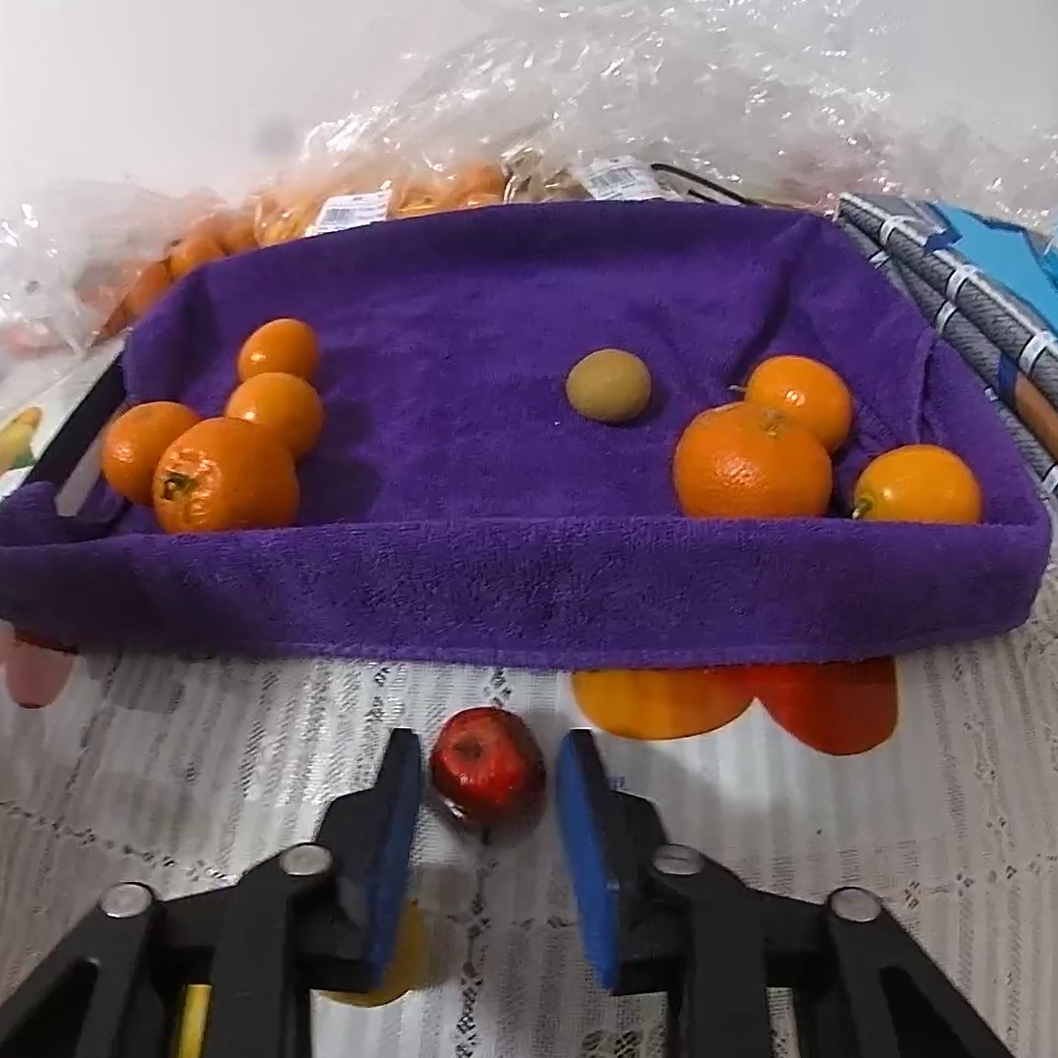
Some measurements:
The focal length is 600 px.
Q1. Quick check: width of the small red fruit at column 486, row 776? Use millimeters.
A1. 23 mm

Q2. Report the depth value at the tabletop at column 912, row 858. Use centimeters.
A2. 9.6 cm

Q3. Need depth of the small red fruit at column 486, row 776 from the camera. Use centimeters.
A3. 11.0 cm

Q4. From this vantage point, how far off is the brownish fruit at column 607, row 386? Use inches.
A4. 6.5 in

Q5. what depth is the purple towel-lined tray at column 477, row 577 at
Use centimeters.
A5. 12.2 cm

